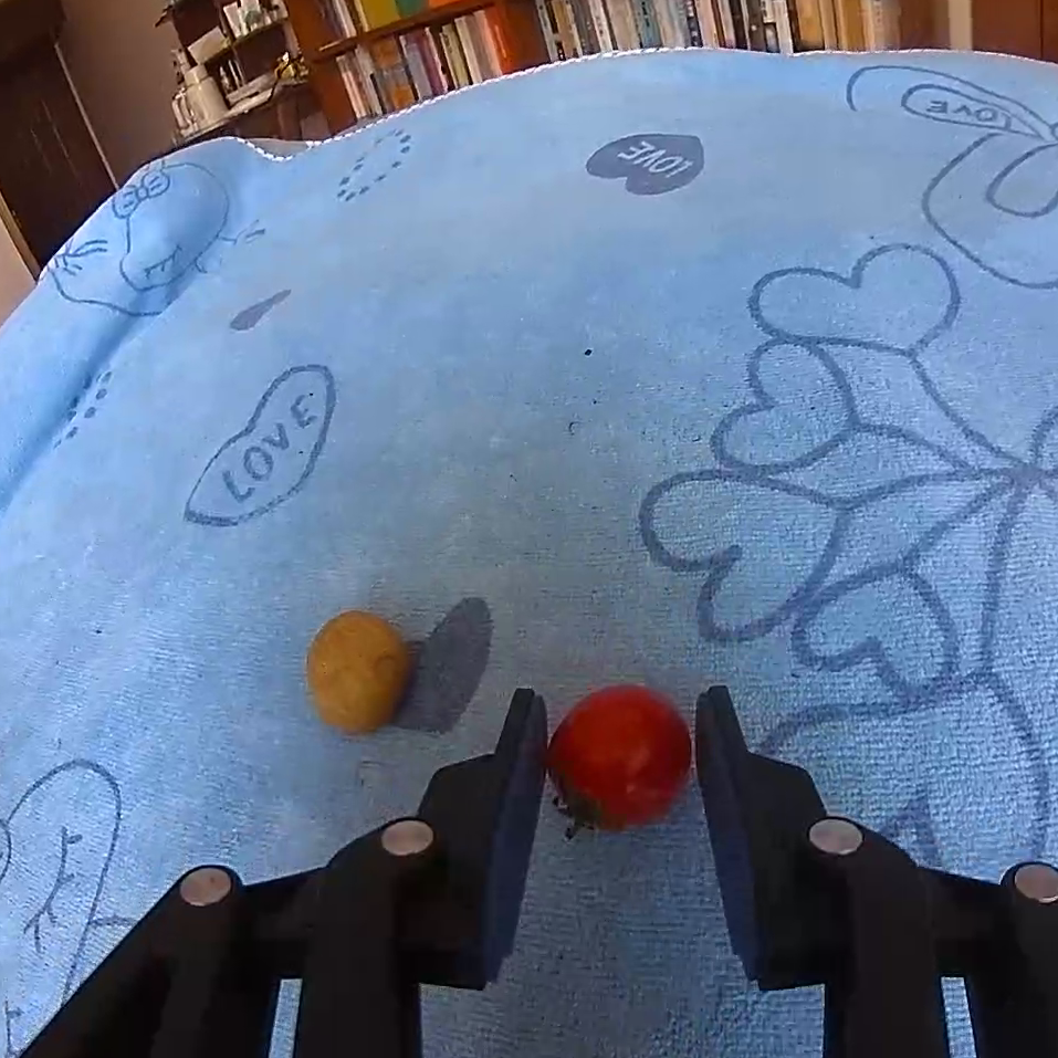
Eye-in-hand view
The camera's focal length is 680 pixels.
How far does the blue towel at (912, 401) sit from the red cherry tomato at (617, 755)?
roughly 130 mm
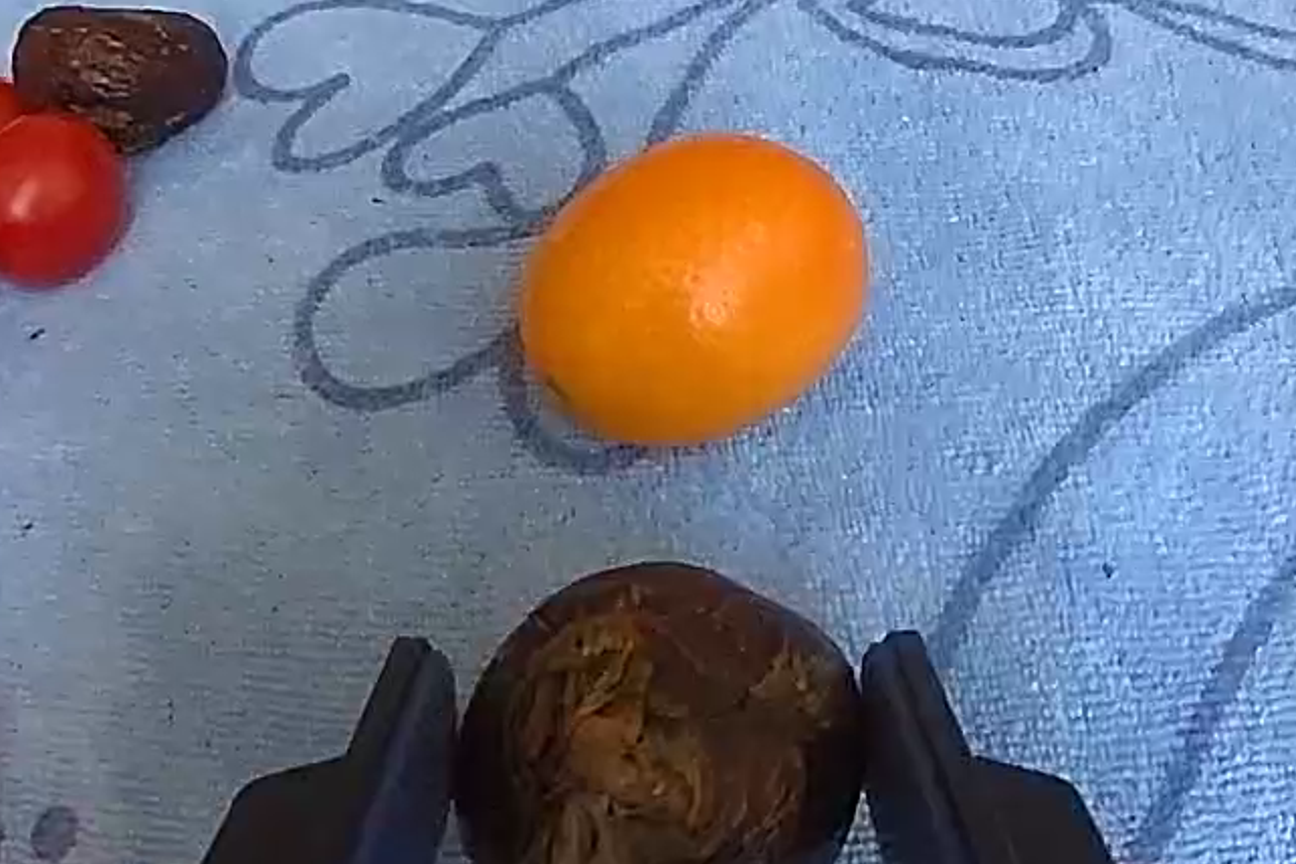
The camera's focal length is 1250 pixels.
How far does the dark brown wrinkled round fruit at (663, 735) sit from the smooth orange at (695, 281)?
roughly 57 mm
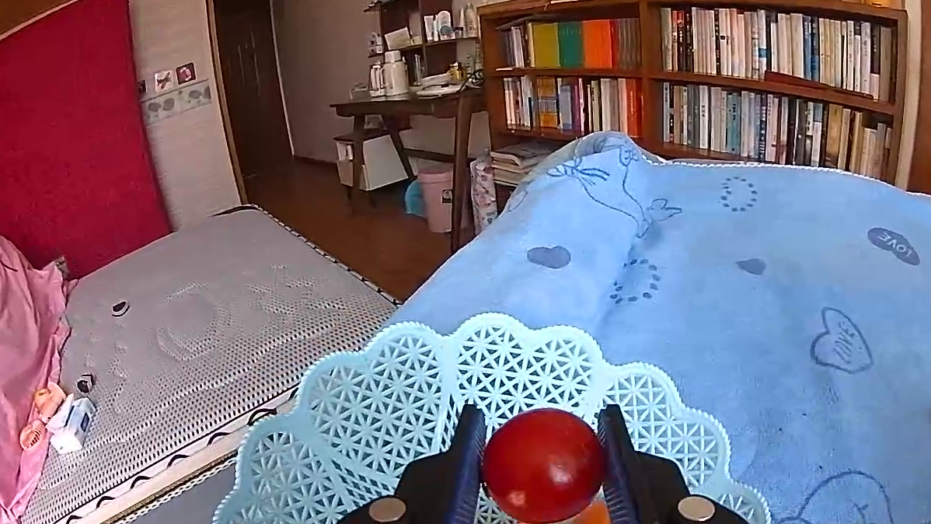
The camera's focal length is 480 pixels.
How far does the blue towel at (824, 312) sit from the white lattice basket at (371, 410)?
roughly 354 mm
